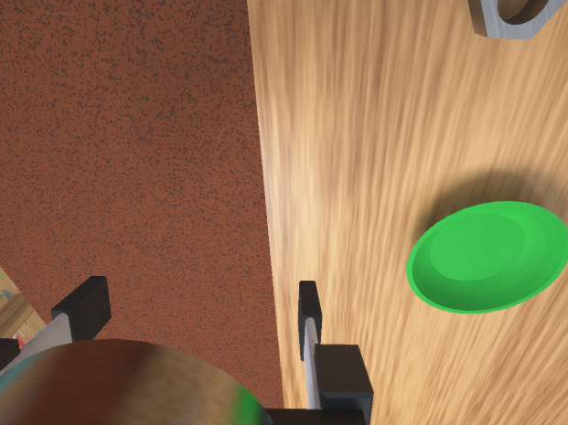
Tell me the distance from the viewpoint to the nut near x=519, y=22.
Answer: 12.3 centimetres
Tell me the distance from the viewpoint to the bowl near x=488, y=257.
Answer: 19.1 centimetres
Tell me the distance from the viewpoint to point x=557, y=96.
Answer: 14.5 centimetres
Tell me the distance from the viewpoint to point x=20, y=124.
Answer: 17.7 centimetres
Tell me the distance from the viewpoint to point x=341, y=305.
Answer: 23.1 centimetres
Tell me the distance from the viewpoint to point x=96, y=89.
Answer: 16.3 centimetres
